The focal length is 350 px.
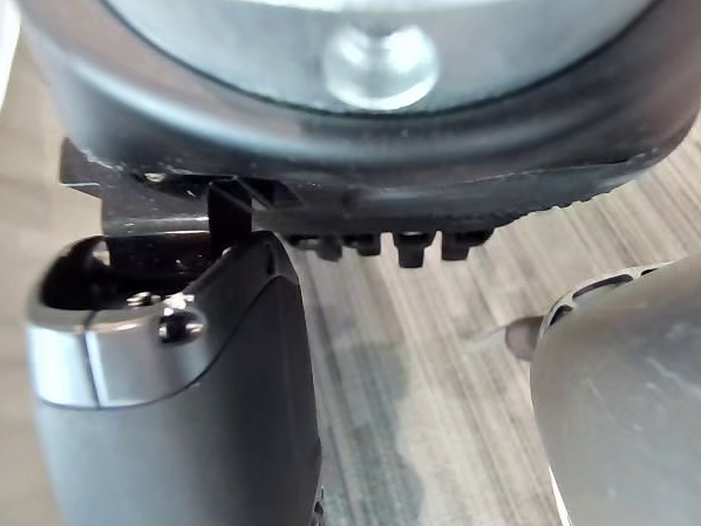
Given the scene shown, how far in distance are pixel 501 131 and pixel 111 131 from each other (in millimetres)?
59

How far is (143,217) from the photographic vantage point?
0.060 m

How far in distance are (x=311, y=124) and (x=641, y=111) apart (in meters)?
0.053

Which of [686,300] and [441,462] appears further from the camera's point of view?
[441,462]

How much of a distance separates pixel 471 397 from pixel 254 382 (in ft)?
1.891

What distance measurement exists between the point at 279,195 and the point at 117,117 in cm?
2.7

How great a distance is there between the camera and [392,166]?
57 mm

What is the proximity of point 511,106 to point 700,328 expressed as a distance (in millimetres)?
117

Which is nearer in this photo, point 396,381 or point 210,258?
point 210,258

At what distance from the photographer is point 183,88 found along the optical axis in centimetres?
5.0

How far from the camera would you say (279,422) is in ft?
0.219

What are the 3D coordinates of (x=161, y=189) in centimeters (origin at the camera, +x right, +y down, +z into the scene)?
(-3.2, -1.3, 6.1)

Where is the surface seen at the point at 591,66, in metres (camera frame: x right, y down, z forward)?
(0.035, -0.028, 0.052)

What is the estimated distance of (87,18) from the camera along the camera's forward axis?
0.047m

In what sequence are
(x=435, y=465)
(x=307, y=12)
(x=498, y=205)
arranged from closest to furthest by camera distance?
(x=307, y=12), (x=498, y=205), (x=435, y=465)

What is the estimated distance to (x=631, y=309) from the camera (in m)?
0.091

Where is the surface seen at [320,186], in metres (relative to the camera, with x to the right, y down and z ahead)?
(-0.005, -0.014, 0.064)

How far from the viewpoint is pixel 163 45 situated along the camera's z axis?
0.160ft

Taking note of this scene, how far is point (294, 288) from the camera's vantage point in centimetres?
7.9

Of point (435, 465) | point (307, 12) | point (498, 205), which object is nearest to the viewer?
point (307, 12)

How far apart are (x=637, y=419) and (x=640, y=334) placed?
19mm

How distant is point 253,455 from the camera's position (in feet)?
0.194

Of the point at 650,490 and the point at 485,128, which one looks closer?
the point at 485,128
